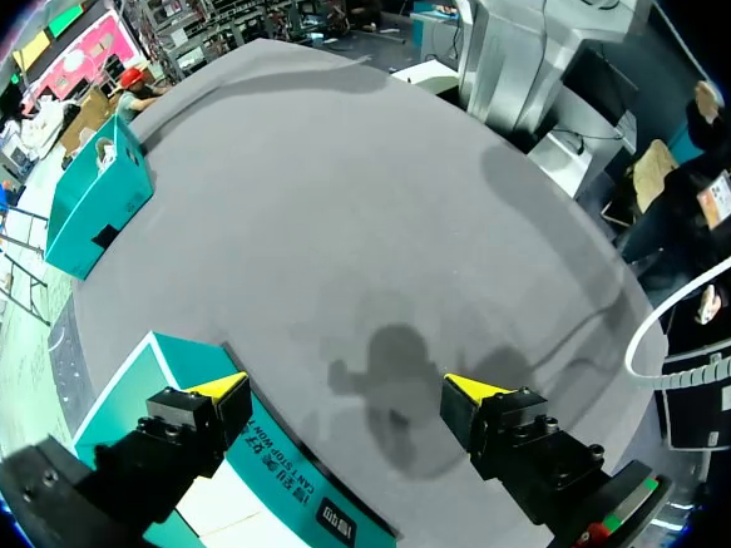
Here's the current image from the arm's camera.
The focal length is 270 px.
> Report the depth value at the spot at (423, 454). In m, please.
around 0.266 metres
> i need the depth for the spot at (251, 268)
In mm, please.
around 356 millimetres
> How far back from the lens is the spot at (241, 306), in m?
around 0.337 metres
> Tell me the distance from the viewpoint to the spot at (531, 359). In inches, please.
around 11.7 inches
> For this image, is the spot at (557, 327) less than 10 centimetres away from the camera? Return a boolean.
false
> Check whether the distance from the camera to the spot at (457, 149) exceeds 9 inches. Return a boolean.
true
